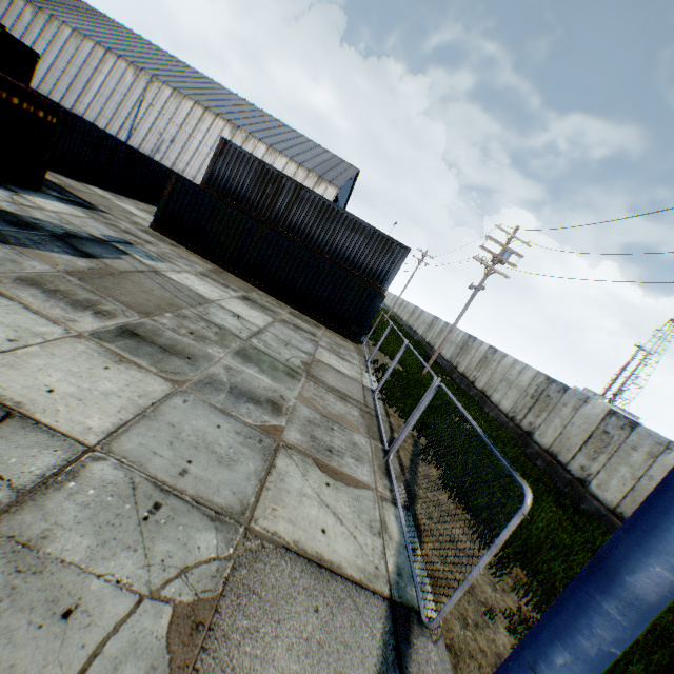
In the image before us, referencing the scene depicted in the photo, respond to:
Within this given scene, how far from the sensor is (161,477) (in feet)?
13.1

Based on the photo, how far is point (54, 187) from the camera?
14.2 metres

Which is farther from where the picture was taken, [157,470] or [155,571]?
[157,470]

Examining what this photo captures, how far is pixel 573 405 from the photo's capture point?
14.5 m

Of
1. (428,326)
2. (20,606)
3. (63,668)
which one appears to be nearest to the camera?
(63,668)

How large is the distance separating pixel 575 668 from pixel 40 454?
463 cm

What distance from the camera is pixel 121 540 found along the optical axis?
3.14 meters

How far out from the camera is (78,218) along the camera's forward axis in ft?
39.3

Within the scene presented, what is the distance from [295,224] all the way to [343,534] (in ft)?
57.4

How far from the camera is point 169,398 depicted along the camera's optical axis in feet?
17.8

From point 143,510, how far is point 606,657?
12.6 ft

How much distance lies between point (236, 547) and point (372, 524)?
2.34m

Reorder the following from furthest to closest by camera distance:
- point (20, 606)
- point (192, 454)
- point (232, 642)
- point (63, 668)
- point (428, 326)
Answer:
point (428, 326)
point (192, 454)
point (232, 642)
point (20, 606)
point (63, 668)

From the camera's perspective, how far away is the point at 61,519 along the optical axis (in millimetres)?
3035

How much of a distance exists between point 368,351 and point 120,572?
51.2 feet

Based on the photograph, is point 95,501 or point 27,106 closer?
point 95,501

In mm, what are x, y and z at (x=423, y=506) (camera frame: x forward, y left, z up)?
(6941, -1790, -3482)

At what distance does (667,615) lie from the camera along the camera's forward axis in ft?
23.5

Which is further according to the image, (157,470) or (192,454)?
(192,454)

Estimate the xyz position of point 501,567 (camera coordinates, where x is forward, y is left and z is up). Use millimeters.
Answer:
(6004, -2936, -4100)

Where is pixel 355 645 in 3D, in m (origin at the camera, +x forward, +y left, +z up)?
(3.41, -0.19, -3.11)

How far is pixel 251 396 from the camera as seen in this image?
6.90 metres

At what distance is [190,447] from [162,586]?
6.26 feet
